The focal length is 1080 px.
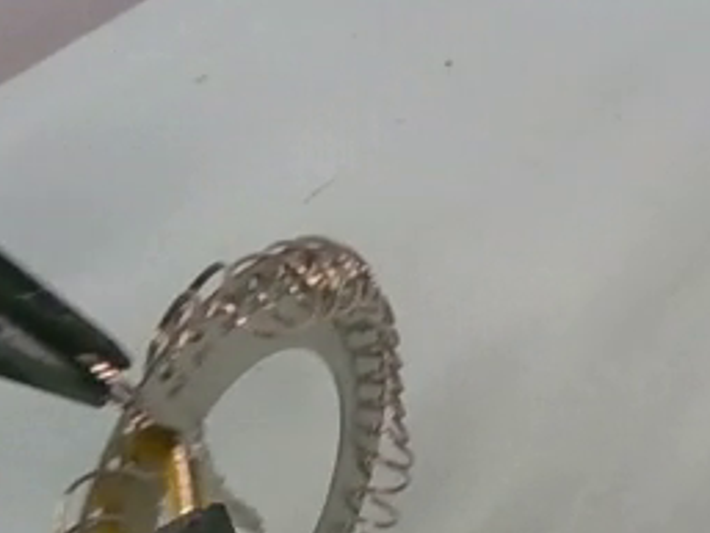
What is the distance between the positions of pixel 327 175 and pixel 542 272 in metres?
0.145

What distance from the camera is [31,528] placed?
50.9 centimetres

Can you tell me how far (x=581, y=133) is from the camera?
23.84 inches

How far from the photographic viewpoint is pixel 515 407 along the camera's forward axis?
0.492 m

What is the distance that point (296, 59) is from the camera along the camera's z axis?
703 mm

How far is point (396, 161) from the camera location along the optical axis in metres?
0.621

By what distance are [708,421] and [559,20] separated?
307 millimetres

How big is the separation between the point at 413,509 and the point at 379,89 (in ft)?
0.948

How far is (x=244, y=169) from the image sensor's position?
0.644 m

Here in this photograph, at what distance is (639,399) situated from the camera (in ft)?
1.574

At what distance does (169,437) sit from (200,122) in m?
0.457

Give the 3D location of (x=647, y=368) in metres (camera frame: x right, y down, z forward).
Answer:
(0.136, 0.047, 0.489)

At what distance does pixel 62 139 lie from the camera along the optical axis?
2.292 feet

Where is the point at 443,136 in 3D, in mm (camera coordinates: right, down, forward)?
(51, -72, 627)

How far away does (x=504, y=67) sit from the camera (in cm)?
65.6

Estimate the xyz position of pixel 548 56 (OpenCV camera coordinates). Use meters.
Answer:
(0.116, -0.125, 0.656)
